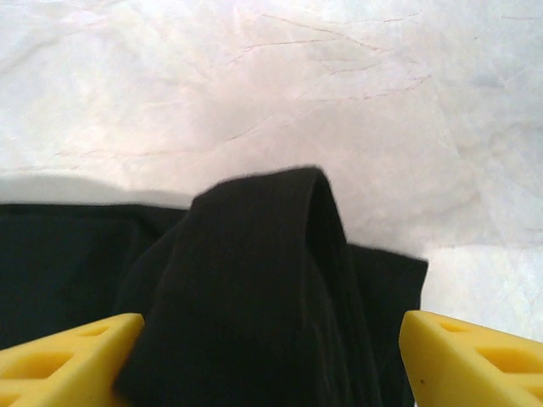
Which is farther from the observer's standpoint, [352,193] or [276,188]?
[352,193]

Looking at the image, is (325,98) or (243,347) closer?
(243,347)

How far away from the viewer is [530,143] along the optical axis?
0.152m

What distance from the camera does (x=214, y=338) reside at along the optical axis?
0.217 ft

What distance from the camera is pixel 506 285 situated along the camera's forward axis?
0.152 m

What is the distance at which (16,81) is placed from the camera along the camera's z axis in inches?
6.43

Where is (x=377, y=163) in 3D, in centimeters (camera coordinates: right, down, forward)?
(5.1, -1.9, 15.5)

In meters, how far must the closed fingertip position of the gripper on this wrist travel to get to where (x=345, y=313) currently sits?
0.027

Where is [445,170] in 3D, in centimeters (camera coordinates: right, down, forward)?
(8.2, -1.6, 15.4)

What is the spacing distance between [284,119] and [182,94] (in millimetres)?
51

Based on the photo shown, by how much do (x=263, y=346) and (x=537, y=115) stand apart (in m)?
0.168

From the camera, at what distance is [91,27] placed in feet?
0.532

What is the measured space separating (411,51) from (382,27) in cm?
1.8

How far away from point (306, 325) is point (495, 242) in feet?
0.421

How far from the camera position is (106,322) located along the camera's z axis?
0.276 ft

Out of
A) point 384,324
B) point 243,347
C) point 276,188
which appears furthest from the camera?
point 384,324

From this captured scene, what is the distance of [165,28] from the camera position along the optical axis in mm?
161

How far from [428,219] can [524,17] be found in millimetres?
104

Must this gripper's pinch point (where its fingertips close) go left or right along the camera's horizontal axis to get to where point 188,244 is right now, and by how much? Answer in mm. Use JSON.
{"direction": "left", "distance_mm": 20}

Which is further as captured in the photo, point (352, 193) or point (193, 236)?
point (352, 193)

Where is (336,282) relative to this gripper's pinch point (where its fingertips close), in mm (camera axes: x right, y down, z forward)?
(20, -10, 13)

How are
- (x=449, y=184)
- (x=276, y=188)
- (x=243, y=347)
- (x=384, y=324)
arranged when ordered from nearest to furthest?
(x=243, y=347) < (x=276, y=188) < (x=384, y=324) < (x=449, y=184)

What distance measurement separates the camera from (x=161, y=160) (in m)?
0.160

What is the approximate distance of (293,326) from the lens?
67 mm

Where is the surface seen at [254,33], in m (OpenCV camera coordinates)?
(-0.006, -0.082, 0.159)

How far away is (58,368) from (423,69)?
0.175 metres

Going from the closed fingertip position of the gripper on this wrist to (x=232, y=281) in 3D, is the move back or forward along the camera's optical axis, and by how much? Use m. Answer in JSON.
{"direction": "back", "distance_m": 0.021}
